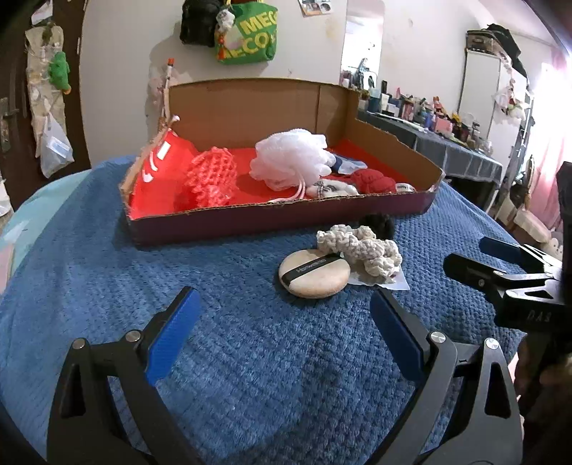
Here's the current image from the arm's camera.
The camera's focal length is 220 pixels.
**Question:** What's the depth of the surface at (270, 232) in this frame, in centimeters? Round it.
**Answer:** 21 cm

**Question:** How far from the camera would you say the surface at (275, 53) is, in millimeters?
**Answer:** 943 mm

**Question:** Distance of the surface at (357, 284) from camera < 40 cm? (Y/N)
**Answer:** Y

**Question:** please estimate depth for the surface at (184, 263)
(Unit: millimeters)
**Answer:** 171 mm

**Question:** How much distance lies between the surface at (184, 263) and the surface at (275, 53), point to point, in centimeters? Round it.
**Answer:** 126 cm

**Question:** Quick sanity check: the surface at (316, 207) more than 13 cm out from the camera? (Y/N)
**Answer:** Y

